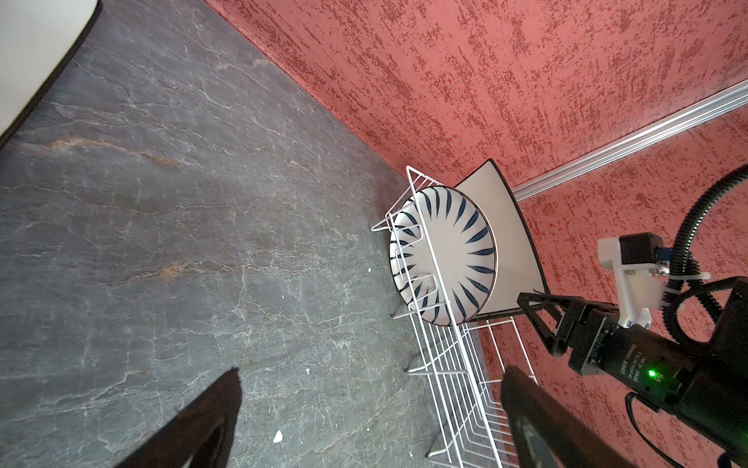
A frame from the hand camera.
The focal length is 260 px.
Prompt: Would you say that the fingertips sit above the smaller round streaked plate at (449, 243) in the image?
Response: no

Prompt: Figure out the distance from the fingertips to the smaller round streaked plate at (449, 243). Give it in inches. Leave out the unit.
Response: 12.9

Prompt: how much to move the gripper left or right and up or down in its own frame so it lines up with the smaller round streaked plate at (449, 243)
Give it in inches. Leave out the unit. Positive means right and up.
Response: 4.8, -4.1

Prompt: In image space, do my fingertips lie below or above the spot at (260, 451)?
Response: above

